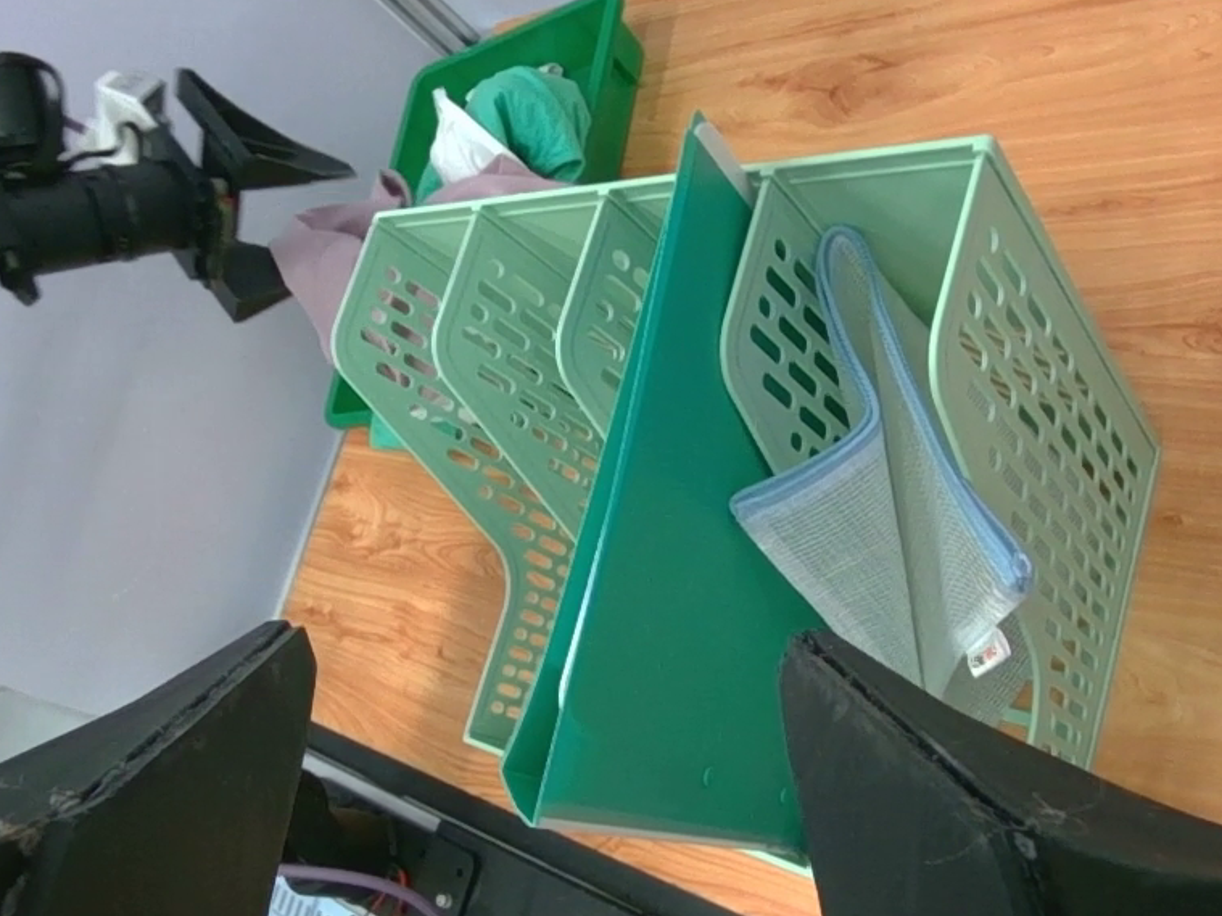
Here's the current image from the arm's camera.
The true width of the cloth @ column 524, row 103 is 8.9 cm.
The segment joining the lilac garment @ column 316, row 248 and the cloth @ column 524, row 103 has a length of 19.2 cm.
